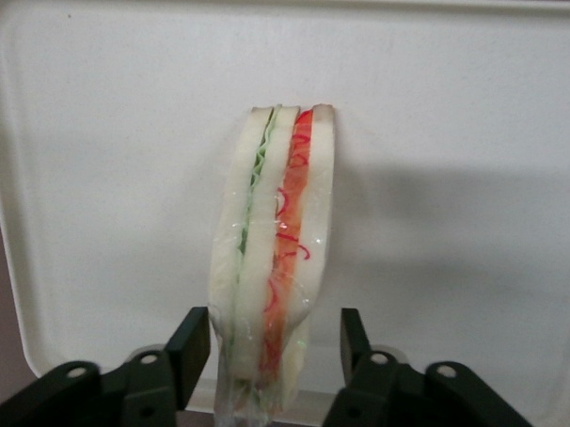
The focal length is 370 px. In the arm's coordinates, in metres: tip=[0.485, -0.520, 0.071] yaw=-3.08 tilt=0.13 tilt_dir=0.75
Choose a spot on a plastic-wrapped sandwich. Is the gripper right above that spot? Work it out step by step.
Plastic-wrapped sandwich: pixel (268, 257)
Spot straight below the gripper: (276, 322)
Gap right in the image ≈ 0.000 m
Gap up in the image ≈ 0.037 m
Image right, in the arm's axes = (cos(yaw), sin(yaw)) = (cos(-3.08), sin(-3.08)) = (-0.998, -0.062)
Image up, in the arm's axes = (-sin(yaw), cos(yaw)) = (0.062, -0.998)
Move = gap right * image right + gap up * image up = 0.000 * (-0.998, -0.062) + 0.037 * (0.062, -0.998) = (0.002, -0.037) m
Target = tip + move = (0.485, -0.520) + (0.002, -0.037) = (0.487, -0.557) m
Distance to move = sqrt(0.002^2 + (-0.037)^2) = 0.037 m
Lined up (within 0.02 m)? 0.037 >= 0.02, so no
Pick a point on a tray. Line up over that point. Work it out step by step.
Tray: pixel (465, 255)
Spot straight below the gripper: (276, 322)
Gap right in the image ≈ 0.102 m
Gap up in the image ≈ 0.010 m
Image right, in the arm's axes = (cos(yaw), sin(yaw)) = (cos(-3.08), sin(-3.08)) = (-0.998, -0.062)
Image up, in the arm's axes = (-sin(yaw), cos(yaw)) = (0.062, -0.998)
Move = gap right * image right + gap up * image up = 0.102 * (-0.998, -0.062) + 0.010 * (0.062, -0.998) = (-0.101, -0.016) m
Target = tip + move = (0.485, -0.520) + (-0.101, -0.016) = (0.384, -0.536) m
Distance to move = sqrt((-0.101)^2 + (-0.016)^2) = 0.102 m
Already lined up (within 0.02 m)? 0.102 >= 0.02, so no
